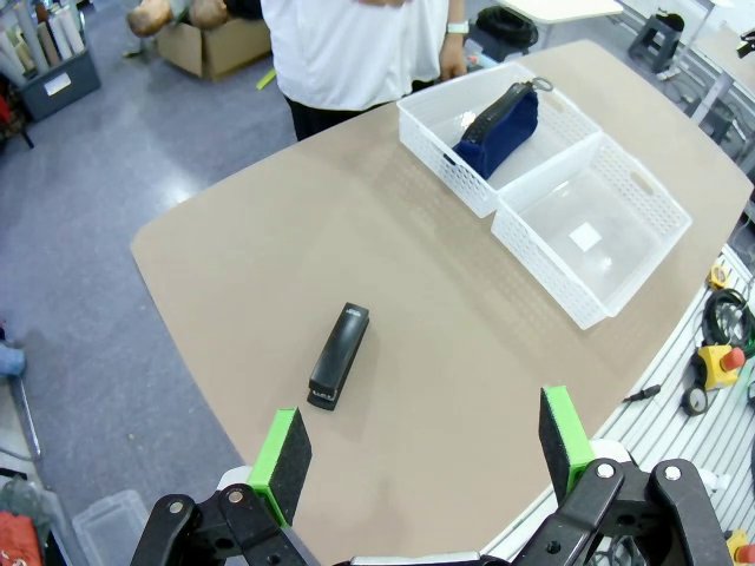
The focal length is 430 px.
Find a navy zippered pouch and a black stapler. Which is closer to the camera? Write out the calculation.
Navy zippered pouch: at (499, 118), depth ≈ 57.3 cm
Black stapler: at (339, 354), depth ≈ 44.6 cm
Comparison: 44.6 < 57.3
Closer: black stapler
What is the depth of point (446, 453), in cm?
45.1
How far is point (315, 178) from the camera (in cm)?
61.2
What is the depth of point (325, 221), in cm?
58.0
